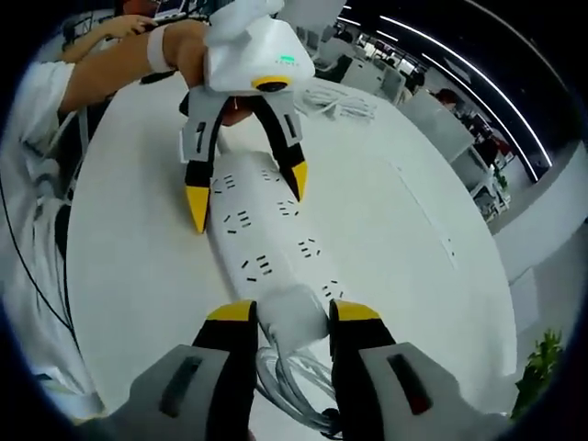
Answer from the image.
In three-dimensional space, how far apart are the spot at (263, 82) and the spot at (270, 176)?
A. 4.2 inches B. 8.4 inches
A. 4.2 inches
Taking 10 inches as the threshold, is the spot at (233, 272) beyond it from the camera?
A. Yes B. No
B. No
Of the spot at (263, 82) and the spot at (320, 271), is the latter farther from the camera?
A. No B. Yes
B. Yes
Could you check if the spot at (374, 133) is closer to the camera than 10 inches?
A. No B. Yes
A. No
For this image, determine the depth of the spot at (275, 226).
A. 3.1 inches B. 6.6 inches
B. 6.6 inches
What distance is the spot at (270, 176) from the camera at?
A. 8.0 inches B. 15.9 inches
A. 8.0 inches
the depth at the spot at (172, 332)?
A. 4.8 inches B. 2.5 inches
A. 4.8 inches
